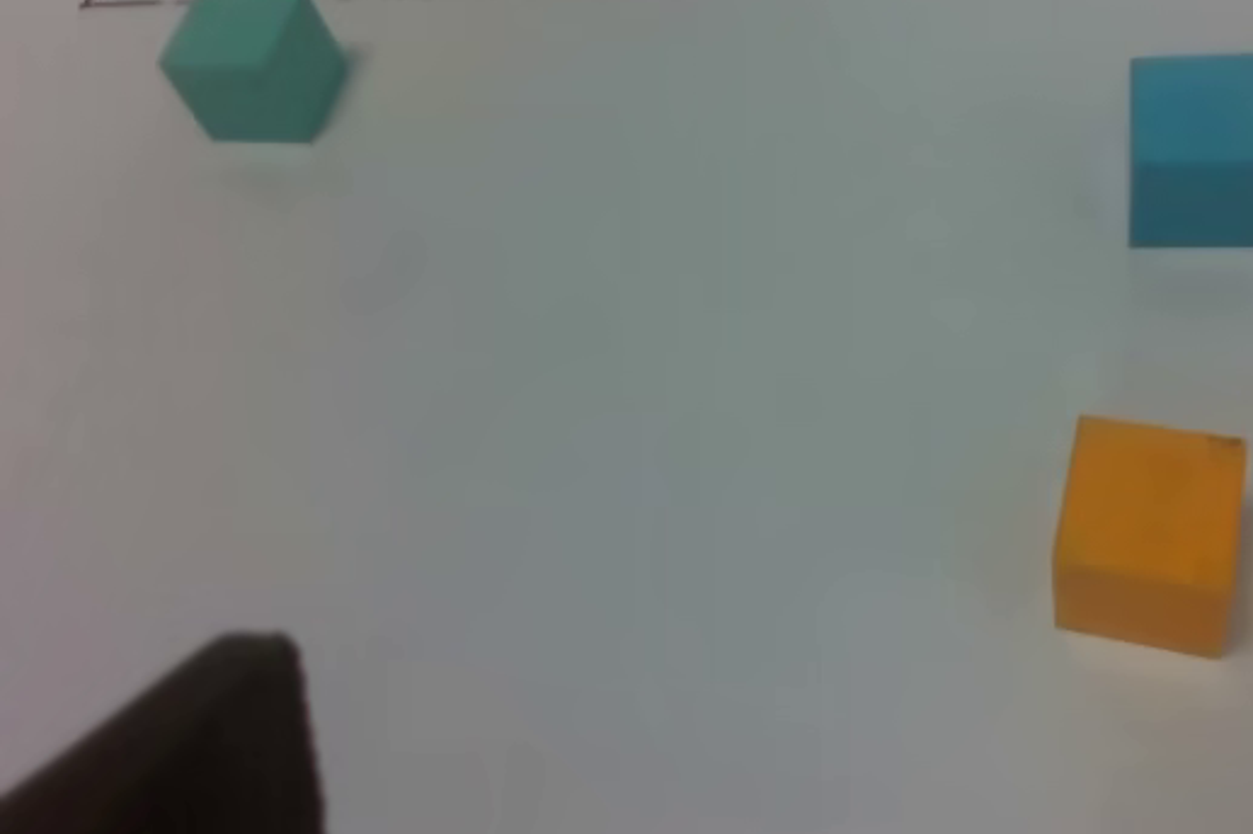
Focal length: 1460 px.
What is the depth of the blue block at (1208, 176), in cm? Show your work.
Real span ≈ 5.5 cm
Edges: (1208, 56), (1208, 246)
Span in the image = 246 - 56 = 190 px
Distance from the camera = focal length × real span / span in the image = 1460 × 5.5 / 190 = 42.3 cm
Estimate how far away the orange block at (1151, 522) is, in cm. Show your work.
Real span ≈ 5.3 cm
Edges: (1135, 643), (1165, 429)
Span in the image = √((1165 - 1135)² + (643 - 429)²) = 216 px
Distance from the camera = focal length × real span / span in the image = 1460 × 5.3 / 216 = 35.8 cm
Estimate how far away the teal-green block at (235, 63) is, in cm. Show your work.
Real span ≈ 6.6 cm
Edges: (161, 63), (347, 63)
Span in the image = 347 - 161 = 186 px
Distance from the camera = focal length × real span / span in the image = 1460 × 6.6 / 186 = 51.8 cm
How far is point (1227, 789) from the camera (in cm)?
34.1
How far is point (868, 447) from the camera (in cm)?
41.5
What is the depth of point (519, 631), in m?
0.399
